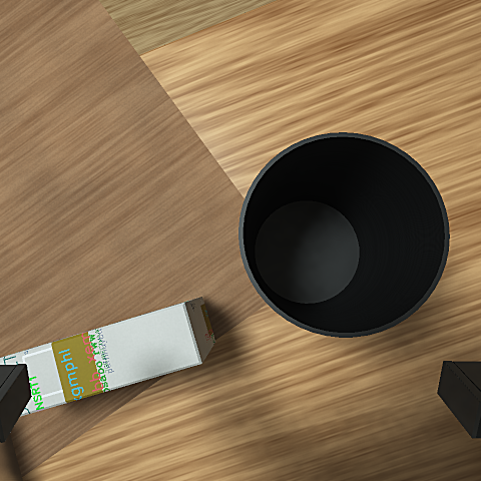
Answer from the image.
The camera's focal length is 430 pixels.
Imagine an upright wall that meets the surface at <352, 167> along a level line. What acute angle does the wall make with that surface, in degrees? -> 1
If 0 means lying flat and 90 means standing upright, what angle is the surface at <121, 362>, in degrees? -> 0
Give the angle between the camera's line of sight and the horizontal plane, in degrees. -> 85
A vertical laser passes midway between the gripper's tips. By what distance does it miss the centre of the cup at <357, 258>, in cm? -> 4.5
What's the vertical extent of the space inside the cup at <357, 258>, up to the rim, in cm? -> 8.3
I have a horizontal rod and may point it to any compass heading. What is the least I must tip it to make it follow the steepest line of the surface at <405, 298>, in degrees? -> 90
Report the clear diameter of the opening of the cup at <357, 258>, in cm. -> 5.5
